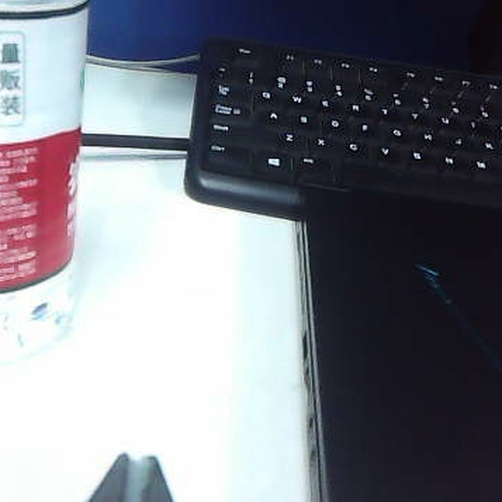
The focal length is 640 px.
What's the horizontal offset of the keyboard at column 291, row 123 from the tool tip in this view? 62 mm to the right
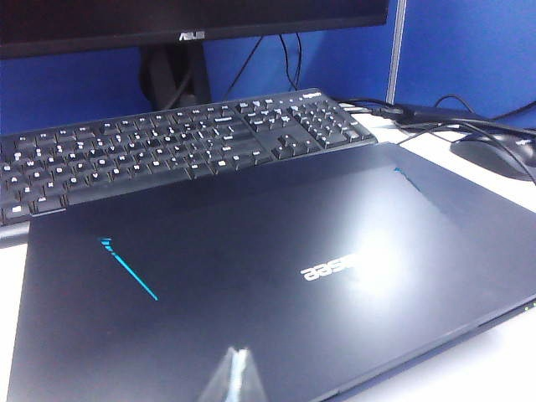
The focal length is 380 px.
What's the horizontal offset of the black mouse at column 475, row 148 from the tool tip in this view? 233 mm to the right
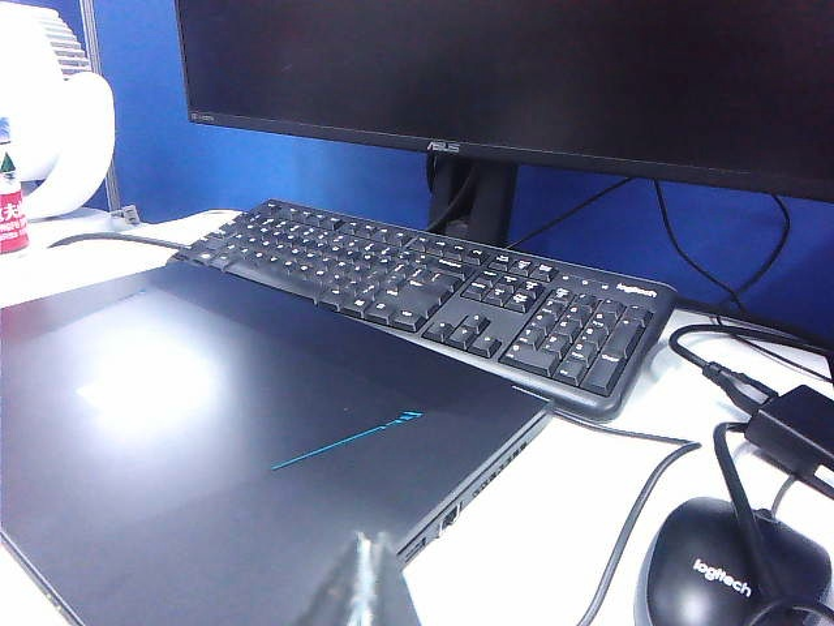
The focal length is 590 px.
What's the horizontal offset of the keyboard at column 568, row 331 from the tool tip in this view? 105 mm to the right
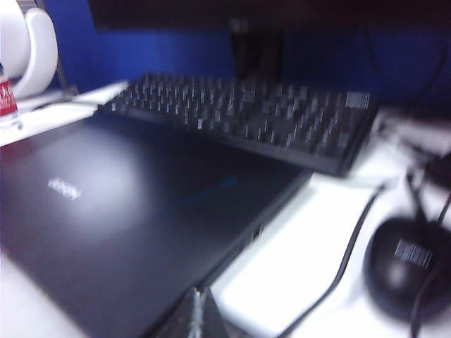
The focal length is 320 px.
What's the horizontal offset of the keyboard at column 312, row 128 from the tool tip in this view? 107 mm to the right
